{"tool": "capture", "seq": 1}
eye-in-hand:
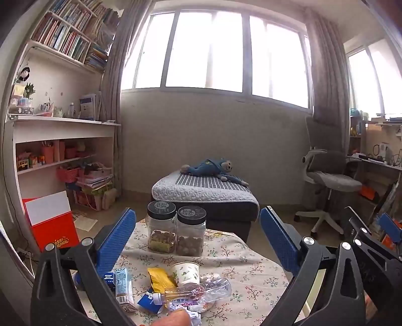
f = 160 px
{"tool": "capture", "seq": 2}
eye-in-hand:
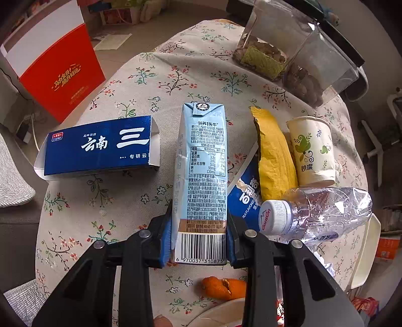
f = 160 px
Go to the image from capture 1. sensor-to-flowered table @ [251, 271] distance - 39cm
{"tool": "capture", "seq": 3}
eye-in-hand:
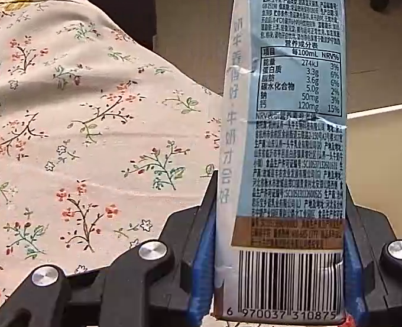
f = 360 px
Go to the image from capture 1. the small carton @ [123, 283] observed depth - 25cm
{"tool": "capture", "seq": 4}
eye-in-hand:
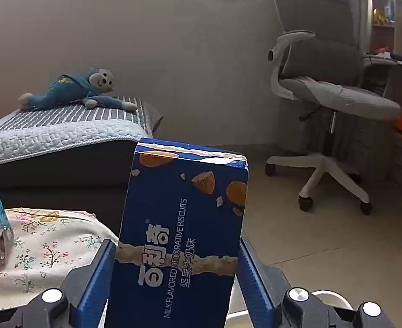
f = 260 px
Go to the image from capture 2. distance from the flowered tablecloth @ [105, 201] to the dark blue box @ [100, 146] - 7cm
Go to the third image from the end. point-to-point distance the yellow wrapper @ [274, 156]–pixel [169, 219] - 11cm
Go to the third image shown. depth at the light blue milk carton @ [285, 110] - 9cm
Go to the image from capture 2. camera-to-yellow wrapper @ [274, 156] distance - 14cm
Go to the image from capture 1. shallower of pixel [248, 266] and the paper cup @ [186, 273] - the paper cup @ [186, 273]
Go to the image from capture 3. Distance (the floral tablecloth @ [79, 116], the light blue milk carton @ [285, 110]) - 27cm
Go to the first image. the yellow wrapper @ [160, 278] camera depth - 32cm
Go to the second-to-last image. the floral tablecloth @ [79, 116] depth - 33cm
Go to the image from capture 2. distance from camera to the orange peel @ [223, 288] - 11cm
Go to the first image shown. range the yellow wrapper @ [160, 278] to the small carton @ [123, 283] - 10cm
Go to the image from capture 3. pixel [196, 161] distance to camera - 30cm
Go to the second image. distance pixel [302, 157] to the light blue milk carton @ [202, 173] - 13cm
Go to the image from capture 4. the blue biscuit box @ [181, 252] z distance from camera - 10cm
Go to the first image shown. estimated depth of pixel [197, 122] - 131cm
